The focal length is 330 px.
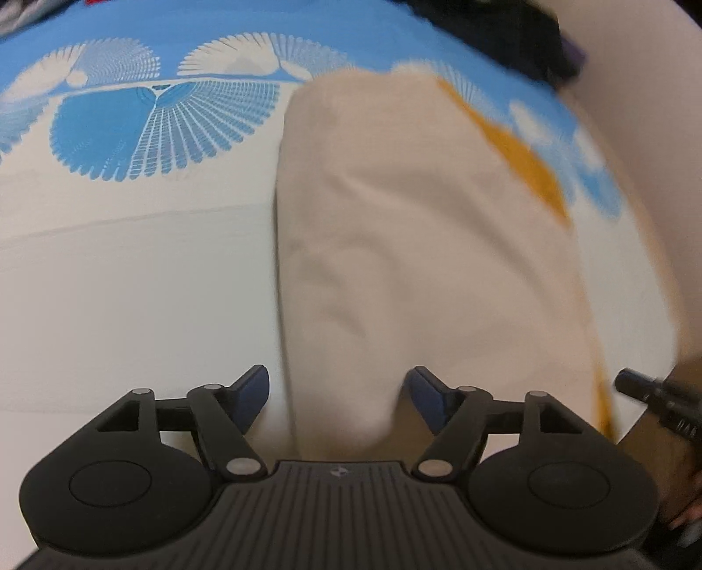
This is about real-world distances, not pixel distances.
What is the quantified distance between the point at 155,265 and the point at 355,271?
14.0cm

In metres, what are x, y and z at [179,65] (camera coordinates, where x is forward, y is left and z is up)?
(0.292, 0.202, 0.280)

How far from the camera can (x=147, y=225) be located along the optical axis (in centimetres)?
20.6

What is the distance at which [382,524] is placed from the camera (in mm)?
45

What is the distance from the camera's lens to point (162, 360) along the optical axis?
0.590ft

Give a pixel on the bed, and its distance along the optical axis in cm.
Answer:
(109,285), 18.3 cm

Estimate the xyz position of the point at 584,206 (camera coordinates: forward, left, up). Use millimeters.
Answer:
(487, -463, 167)

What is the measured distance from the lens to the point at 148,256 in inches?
7.85

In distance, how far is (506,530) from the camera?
3.9 centimetres

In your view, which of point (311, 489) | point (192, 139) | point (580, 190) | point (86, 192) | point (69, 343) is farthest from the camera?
point (580, 190)

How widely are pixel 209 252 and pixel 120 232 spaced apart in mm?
75

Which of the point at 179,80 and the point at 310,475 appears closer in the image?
the point at 310,475

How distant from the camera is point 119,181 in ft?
0.699

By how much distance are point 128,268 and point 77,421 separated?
0.367ft

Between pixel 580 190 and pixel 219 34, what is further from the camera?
pixel 580 190

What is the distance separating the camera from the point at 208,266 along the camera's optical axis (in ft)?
0.696

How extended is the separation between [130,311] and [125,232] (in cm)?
6.2

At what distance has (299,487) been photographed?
2.14 inches
